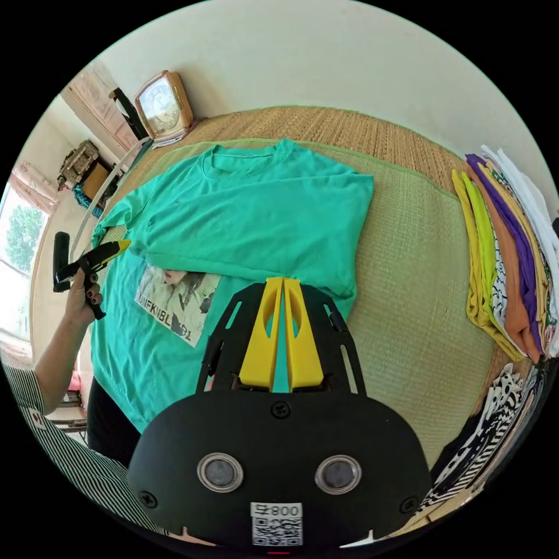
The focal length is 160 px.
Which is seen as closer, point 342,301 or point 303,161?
point 342,301

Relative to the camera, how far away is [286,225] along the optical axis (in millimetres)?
265

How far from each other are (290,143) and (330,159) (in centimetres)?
10.1

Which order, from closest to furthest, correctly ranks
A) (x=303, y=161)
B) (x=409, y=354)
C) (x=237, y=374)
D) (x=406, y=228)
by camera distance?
(x=237, y=374)
(x=409, y=354)
(x=406, y=228)
(x=303, y=161)

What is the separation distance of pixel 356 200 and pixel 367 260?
112mm

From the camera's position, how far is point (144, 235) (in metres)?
0.328

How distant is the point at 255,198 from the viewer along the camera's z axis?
292 mm

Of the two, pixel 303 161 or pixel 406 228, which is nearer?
pixel 406 228

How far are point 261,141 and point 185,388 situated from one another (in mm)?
608

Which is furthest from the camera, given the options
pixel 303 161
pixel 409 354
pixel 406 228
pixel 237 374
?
pixel 303 161

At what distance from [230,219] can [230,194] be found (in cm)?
7.0

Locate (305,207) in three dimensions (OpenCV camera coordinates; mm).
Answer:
(41, -136, 266)

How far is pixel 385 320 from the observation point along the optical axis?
0.205m

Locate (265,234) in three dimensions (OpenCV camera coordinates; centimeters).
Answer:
(-2.8, -8.5, 26.9)

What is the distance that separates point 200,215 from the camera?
0.309 m

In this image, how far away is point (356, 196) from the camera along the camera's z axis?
0.250 meters

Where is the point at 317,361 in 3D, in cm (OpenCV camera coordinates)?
(1.5, 3.4, 6.5)

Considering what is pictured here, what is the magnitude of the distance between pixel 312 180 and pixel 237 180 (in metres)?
0.168

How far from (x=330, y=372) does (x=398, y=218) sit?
30.3 cm

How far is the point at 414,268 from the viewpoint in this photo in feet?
0.691

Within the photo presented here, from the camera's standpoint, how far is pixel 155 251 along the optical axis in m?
0.312

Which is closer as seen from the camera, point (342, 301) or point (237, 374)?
point (237, 374)

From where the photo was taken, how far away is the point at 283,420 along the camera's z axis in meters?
0.041
